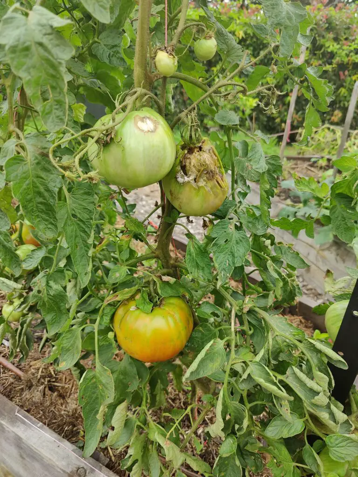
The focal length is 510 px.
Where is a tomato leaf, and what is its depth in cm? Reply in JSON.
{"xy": [78, 226], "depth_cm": 51.0}
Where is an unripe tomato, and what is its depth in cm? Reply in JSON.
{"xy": [135, 150], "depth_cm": 46.2}
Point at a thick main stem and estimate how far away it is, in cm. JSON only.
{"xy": [165, 237], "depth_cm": 63.2}
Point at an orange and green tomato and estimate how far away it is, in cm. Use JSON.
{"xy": [153, 329], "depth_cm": 58.0}
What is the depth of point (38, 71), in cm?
37.4
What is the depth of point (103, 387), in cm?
55.1
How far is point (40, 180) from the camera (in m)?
0.482
